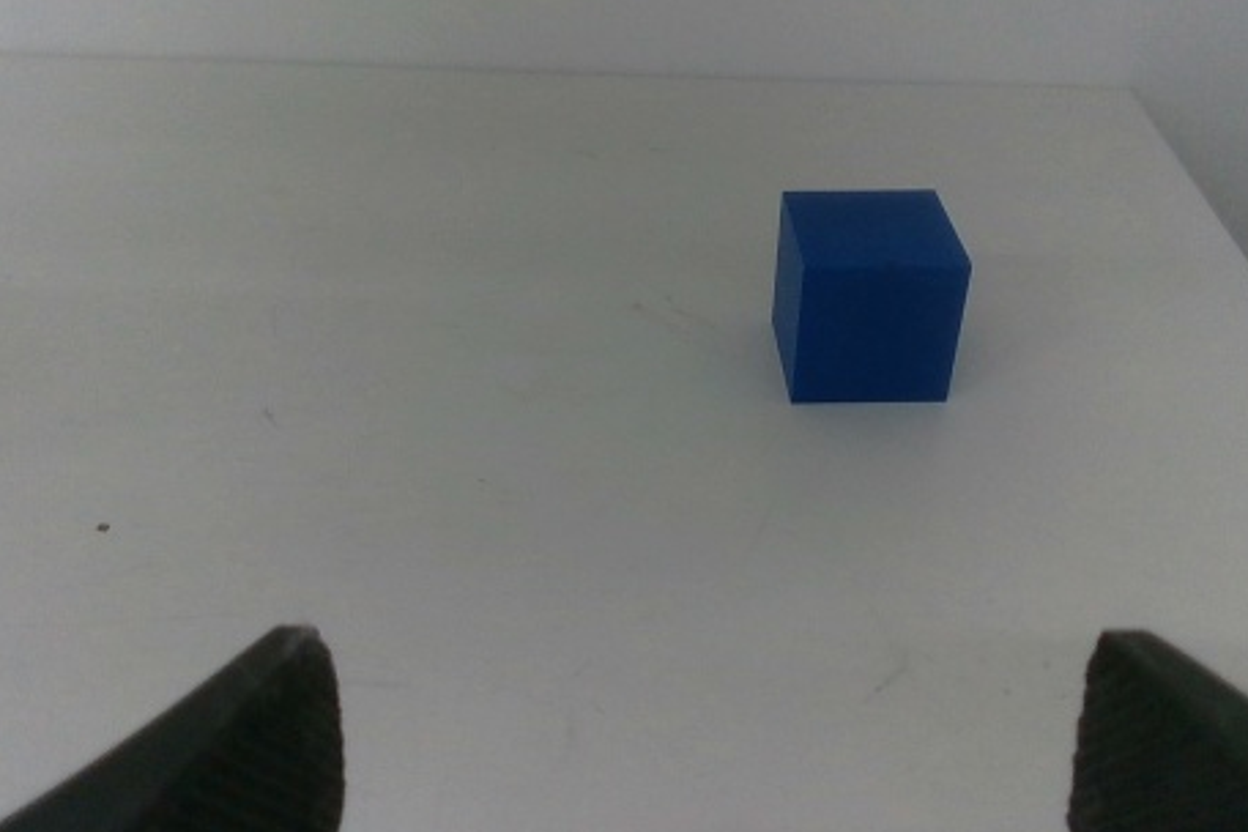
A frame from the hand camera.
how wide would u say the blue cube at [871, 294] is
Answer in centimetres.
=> 6.0 cm
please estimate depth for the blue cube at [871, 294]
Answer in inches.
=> 14.8 in
